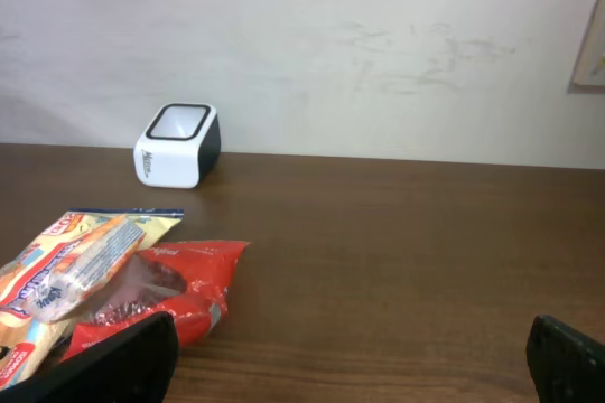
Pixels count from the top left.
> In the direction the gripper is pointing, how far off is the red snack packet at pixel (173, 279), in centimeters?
17 centimeters in the pointing direction.
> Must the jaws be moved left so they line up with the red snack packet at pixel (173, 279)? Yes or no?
Yes
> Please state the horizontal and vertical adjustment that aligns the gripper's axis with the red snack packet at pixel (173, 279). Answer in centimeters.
Shift 15 centimeters left and 11 centimeters down.
